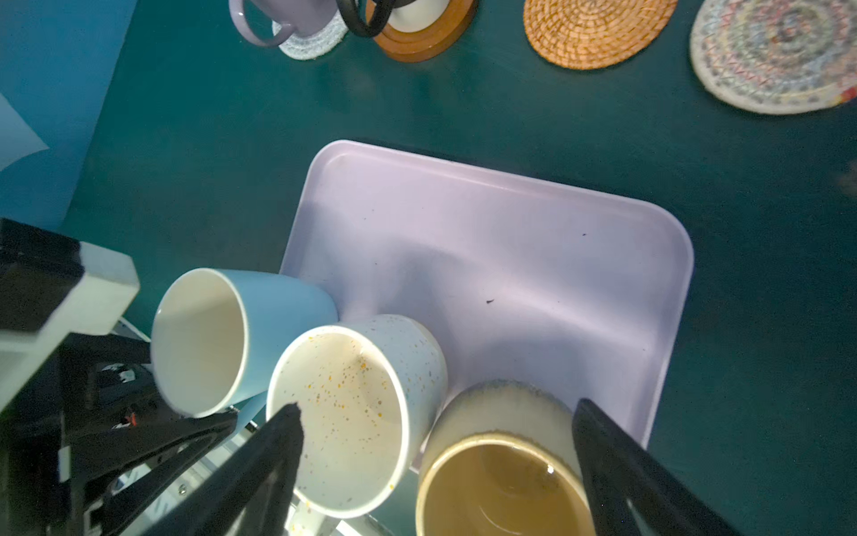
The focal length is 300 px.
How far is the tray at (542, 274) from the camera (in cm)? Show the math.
True size ~ 31.4 cm
Opposite edges: (288, 241), (676, 331)
Apparent size = sqrt((676 - 288)**2 + (331 - 241)**2) = 398 px
Distance from the camera = focal length * true size / apparent size = 300 * 31.4 / 398 = 23.7 cm
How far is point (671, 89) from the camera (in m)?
0.213
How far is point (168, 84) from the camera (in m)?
0.397
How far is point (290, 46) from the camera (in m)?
0.327
